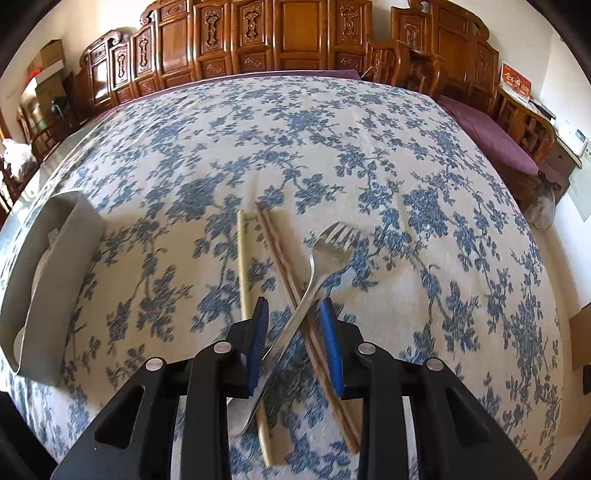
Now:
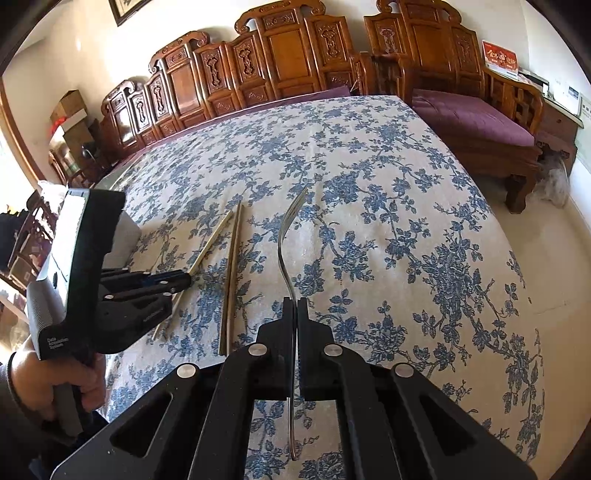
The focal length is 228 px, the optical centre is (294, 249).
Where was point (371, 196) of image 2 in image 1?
[459, 230]
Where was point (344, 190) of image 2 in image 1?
[430, 214]
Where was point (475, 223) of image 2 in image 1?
[536, 277]
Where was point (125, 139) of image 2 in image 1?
[98, 96]
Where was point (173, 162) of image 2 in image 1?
[154, 122]
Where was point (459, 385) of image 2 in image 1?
[521, 433]
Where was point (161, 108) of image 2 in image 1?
[144, 63]
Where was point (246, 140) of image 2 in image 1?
[263, 107]
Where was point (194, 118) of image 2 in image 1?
[177, 78]
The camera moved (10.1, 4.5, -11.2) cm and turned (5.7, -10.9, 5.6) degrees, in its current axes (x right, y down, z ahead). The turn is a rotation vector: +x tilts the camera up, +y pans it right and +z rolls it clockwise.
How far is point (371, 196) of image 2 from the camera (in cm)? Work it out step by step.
Same point in image 1: (459, 230)
Lens distortion: too large to triangulate
Depth ≈ 26.1 cm
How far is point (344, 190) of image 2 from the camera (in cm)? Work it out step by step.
Same point in image 1: (430, 214)
Lens distortion: too large to triangulate
Depth ≈ 28.0 cm
